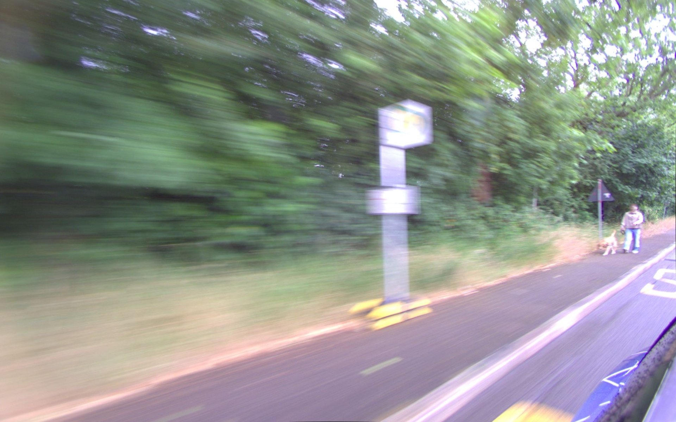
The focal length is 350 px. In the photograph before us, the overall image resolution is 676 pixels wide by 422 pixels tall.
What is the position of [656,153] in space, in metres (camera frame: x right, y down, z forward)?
(16.13, -2.58, 17.46)

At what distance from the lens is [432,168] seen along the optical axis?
7202mm

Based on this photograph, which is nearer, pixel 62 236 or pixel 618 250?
pixel 62 236

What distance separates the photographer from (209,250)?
590 cm

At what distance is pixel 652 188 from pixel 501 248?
15.2m

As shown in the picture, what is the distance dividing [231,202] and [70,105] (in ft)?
6.74

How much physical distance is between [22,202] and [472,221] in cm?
914

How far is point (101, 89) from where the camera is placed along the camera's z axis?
3.54 m

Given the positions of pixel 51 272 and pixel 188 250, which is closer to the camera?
pixel 51 272

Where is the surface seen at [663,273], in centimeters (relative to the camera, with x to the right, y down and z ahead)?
(801, 155, 848)

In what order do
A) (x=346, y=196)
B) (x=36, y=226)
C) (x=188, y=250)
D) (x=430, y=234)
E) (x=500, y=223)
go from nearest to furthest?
(x=36, y=226) < (x=188, y=250) < (x=346, y=196) < (x=430, y=234) < (x=500, y=223)

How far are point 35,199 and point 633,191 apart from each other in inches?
865

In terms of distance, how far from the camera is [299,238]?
19.8ft

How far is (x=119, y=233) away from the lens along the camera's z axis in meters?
4.48

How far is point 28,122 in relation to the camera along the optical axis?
3055 millimetres

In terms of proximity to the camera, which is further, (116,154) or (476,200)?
(476,200)

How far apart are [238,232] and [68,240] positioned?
1988mm

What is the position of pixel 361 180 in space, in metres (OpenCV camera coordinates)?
(0.50, -0.46, 6.33)

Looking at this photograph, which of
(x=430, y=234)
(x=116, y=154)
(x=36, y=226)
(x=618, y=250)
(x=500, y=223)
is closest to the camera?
(x=116, y=154)

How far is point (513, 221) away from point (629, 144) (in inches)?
500

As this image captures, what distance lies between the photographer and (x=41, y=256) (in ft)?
12.8

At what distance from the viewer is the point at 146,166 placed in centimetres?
292

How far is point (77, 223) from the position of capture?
4.14 m
